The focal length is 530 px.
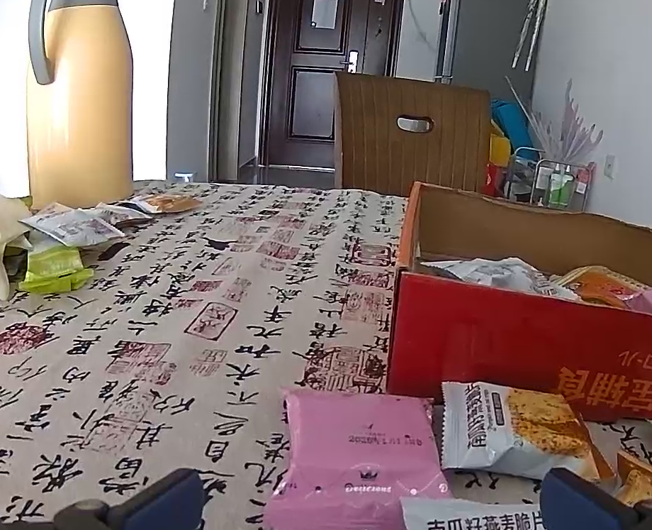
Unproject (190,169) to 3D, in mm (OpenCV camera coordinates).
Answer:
(-817, -587, 3118)

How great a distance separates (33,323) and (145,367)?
4.25 inches

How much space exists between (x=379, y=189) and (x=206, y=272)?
829 millimetres

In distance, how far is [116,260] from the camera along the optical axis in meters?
0.429

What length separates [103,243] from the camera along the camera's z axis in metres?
0.469

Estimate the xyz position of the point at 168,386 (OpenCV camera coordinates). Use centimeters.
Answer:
(-8.3, 6.0, 26.1)

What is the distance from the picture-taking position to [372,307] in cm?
36.7

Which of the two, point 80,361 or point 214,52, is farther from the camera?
point 214,52

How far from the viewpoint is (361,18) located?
14.097ft

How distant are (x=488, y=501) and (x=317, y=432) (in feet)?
0.253

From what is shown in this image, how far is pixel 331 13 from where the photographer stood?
4.299 m

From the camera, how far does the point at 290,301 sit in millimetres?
369

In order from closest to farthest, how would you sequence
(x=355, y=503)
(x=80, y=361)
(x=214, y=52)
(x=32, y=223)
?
(x=355, y=503) < (x=80, y=361) < (x=32, y=223) < (x=214, y=52)

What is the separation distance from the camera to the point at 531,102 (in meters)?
2.820

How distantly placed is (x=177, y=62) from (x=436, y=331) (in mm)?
2774

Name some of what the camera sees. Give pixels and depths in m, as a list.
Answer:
- yellow thermos jug (79, 81): 0.531 m
- wooden chair (412, 130): 1.193 m
- red cardboard box (610, 365): 0.232 m

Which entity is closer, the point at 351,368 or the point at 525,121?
the point at 351,368

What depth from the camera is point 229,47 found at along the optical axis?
371.1 cm
